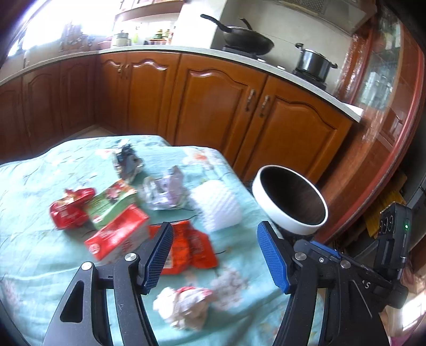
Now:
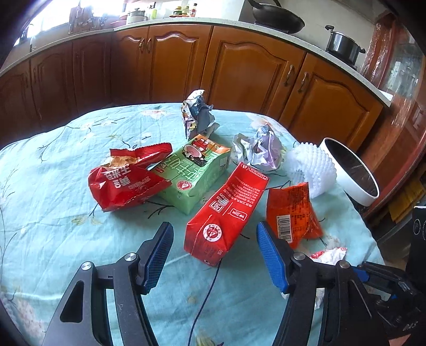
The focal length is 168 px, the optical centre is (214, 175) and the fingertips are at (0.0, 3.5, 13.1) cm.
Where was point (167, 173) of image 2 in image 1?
[89, 210]
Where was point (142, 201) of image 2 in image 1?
[78, 225]
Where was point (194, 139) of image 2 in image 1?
[114, 183]
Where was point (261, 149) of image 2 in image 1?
[165, 189]
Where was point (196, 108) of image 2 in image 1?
[120, 156]
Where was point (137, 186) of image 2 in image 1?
[71, 217]
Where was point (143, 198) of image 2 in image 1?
[77, 224]
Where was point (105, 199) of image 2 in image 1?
[58, 223]
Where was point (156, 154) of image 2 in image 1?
[86, 196]
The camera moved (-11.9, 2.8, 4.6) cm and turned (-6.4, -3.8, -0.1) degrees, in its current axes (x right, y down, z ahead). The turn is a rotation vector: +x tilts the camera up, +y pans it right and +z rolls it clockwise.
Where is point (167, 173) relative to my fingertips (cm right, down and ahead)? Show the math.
Match in image 1: (89, 210)
Lens distortion: too large to triangulate
Estimated depth ≈ 15.5 cm
Right of the camera = (x − centre x) × depth / focal length = (167 − 214) × 15.5 / 168 = -4.3 cm
Down from the camera = (y − centre y) × depth / focal length = (173 − 175) × 15.5 / 168 = -0.2 cm
Offset = (right, down, depth) − fingertips = (-4.3, -0.2, 15.5) − (0.0, 3.5, 13.1) = (-4.3, -3.7, 2.4) cm
If I closed now, would that point be between the fingertips? no
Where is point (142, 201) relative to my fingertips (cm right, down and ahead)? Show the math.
Match in image 1: (78, 225)
Lens distortion: too large to triangulate
Estimated depth ≈ 15.3 cm
Right of the camera ≈ -7.1 cm
Down from the camera ≈ 2.5 cm
Offset = (right, down, depth) − fingertips = (-7.1, 2.5, 15.3) − (0.0, 3.5, 13.1) = (-7.1, -1.0, 2.2) cm
If I closed now, would that point be between the fingertips? no
